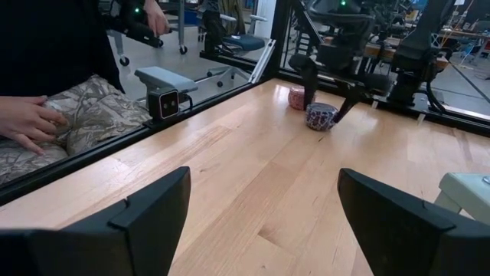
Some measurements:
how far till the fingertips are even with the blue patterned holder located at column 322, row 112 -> 14.3 inches
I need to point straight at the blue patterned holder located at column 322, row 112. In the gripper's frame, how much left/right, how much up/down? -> right: 5.4 inches; down: 2.5 inches
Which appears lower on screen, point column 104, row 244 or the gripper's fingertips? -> point column 104, row 244
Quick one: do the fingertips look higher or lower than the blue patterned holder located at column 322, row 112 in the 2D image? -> lower
